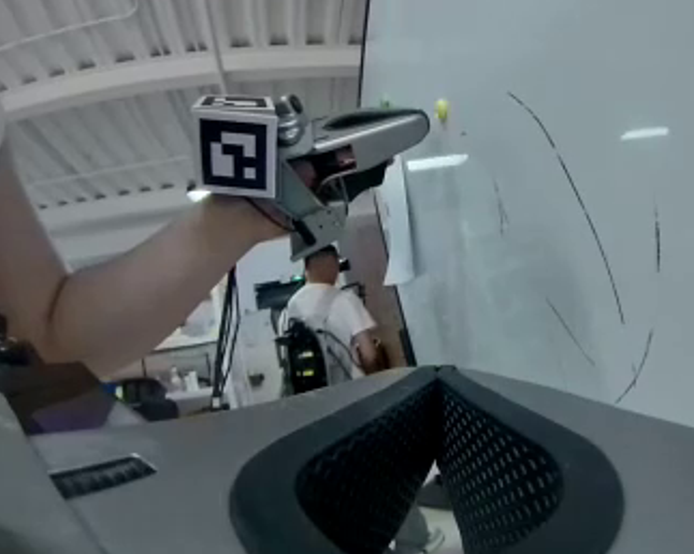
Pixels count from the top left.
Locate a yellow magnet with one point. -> (441,112)
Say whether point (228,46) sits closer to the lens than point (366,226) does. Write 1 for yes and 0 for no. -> 1
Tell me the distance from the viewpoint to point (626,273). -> 130mm
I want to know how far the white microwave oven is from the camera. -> I can't answer that: there isn't a white microwave oven in the photo.
